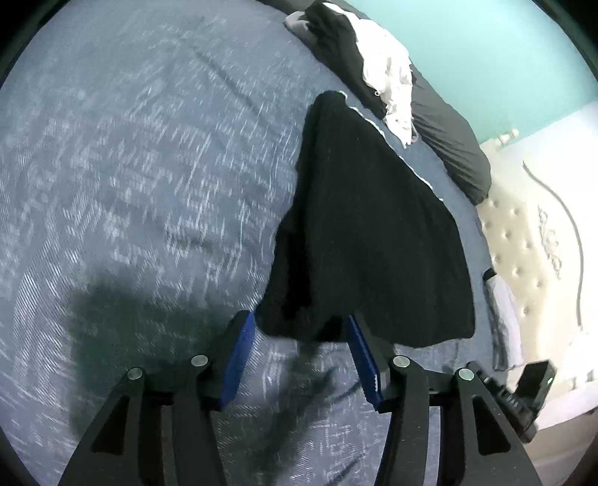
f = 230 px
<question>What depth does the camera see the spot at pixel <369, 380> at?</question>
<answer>74mm</answer>
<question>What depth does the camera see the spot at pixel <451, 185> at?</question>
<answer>802mm</answer>
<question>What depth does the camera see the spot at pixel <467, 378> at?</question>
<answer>59mm</answer>
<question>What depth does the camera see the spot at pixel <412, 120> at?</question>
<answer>684mm</answer>
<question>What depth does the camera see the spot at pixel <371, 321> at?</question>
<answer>175mm</answer>
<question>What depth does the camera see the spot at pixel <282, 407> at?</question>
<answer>113mm</answer>
